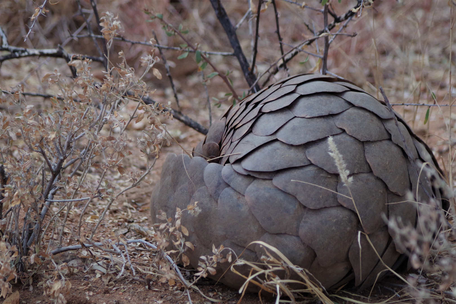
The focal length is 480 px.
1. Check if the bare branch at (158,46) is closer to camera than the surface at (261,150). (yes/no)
No.
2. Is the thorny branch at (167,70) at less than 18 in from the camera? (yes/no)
No.
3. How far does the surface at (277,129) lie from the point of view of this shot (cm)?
Around 60.7 cm.
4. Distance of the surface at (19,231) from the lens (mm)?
620 mm, roughly.
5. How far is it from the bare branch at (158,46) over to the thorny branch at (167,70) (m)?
I get 0.074 m.
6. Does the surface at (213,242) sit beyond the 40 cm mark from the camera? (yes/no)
Yes.
